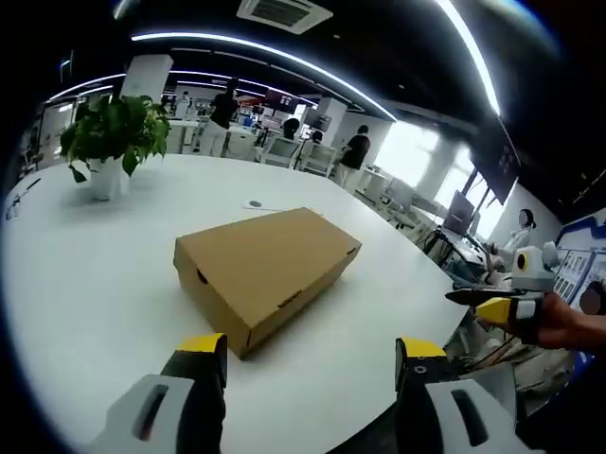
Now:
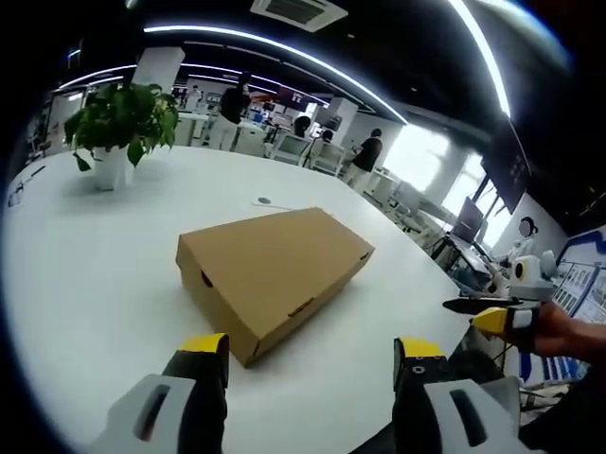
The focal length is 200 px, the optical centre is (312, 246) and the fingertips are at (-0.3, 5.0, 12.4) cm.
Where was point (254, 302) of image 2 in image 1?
[245, 294]
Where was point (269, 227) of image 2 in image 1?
[260, 228]
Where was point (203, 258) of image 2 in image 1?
[198, 258]
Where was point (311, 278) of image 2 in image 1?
[299, 272]
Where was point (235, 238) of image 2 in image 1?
[227, 239]
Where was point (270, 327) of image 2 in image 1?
[261, 317]
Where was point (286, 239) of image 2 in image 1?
[275, 238]
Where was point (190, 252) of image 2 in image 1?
[187, 252]
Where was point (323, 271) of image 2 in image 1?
[311, 266]
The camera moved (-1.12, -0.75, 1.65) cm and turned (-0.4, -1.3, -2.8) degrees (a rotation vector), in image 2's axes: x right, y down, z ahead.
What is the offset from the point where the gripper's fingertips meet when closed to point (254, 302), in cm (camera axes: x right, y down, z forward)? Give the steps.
In image 1: (245, 294)
Lens distortion: small
Without the rotation = (245, 294) rotated by (0.4, 1.3, 2.8) degrees = (248, 289)
Parallax in y = 289 − 302 = -13 px
Pixels from centre = 289 − 246 = 43 px
Depth = (focal length × move down − pixels from centre × move ahead) / parallax = (200 × (-0.75) − 43 × 1.65) / (-13) = (-150 − 70.95) / (-13) = -220.95 / (-13) = 17.0 cm
Right of the camera ≈ -5.2 cm
Down from the camera ≈ 5.0 cm
From the fingertips = (right, down, depth) − fingertips = (-5.2, 5.0, 17.0) − (-0.3, 5.0, 12.4) = (-4.9, 0.0, 4.6) cm
Between the fingers? no
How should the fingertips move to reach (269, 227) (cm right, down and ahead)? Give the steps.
In image 1: (260, 228)
Lens distortion: small
Without the rotation = (260, 228) rotated by (0.4, 1.3, 2.8) degrees = (266, 224)
Parallax in x = 266 − 269 = -3 px, too small to triangulate
Depth ≈ 28.8 cm
Right of the camera = (x − centre x) × depth / focal length = (269 − 312) × 28.8 / 200 = -6.2 cm
Down from the camera = (y − centre y) × depth / focal length = (227 − 246) × 28.8 / 200 = -2.7 cm
From the fingertips = (right, down, depth) − fingertips = (-6.2, -2.7, 28.8) − (-0.3, 5.0, 12.4) = (-5.9, -7.7, 16.4) cm
Between the fingers? no
